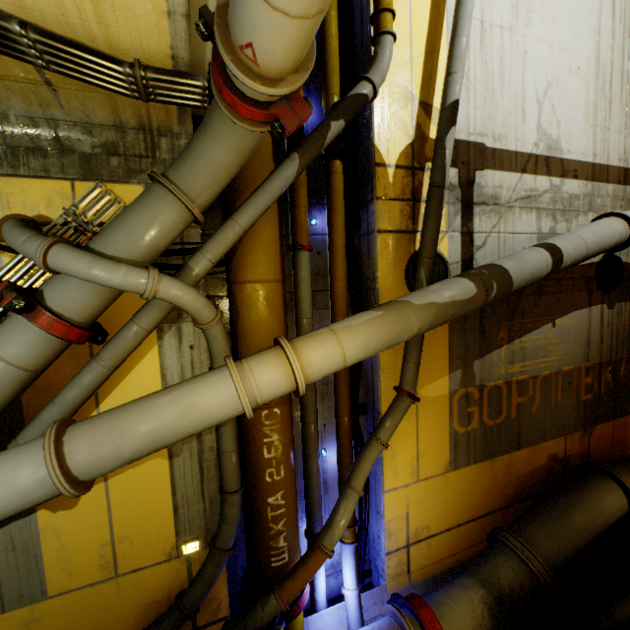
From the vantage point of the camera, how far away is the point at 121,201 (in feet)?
11.1

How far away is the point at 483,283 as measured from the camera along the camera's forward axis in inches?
149

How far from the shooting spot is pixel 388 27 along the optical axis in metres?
3.99

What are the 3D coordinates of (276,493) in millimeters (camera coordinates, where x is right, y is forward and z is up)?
(-499, 4039, -2291)

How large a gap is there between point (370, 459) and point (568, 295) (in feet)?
17.0

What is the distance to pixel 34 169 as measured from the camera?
10.4 ft

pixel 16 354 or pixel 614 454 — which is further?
pixel 614 454

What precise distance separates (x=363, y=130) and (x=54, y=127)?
148 inches

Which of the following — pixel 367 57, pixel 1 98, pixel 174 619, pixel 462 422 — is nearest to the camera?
pixel 1 98

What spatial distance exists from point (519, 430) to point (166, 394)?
6.28 m

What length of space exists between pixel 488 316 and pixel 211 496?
202 inches

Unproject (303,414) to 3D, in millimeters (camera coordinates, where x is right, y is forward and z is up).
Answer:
(-161, 4488, -1424)

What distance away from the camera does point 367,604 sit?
4.94 metres

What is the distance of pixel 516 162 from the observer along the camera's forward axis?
215 inches

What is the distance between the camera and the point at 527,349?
19.4ft

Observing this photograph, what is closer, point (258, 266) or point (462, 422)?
point (258, 266)

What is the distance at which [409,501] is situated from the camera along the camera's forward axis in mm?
5156

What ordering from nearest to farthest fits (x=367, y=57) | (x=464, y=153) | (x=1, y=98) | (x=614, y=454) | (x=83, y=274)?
(x=83, y=274) < (x=1, y=98) < (x=367, y=57) < (x=464, y=153) < (x=614, y=454)

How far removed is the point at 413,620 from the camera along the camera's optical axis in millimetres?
4156

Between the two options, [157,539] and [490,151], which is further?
[490,151]

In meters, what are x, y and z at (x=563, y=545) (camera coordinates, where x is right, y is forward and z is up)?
(3.68, 4.66, -3.42)

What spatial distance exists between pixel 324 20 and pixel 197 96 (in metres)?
2.56

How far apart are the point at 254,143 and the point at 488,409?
5653mm
